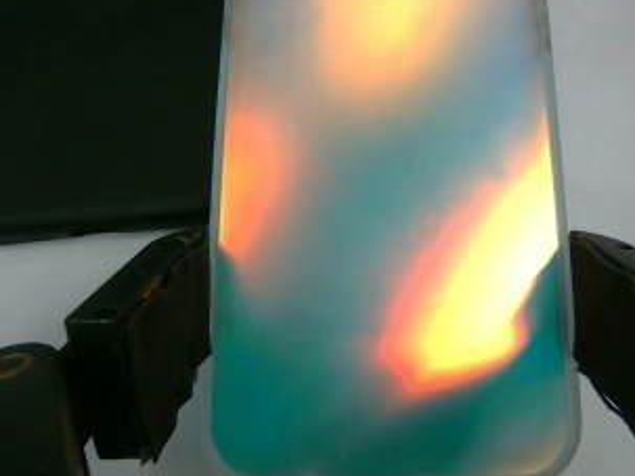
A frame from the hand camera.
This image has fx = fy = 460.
The z-distance from the camera to point (277,91) is 9.4 centimeters.
The distance between the lens and point (126,437) is 6.5 centimeters.
distance from point (110,420) to point (529,307) is roughly 7.0 centimeters
Of point (407,139) and point (110,420), the one in front from the camera's view is point (110,420).
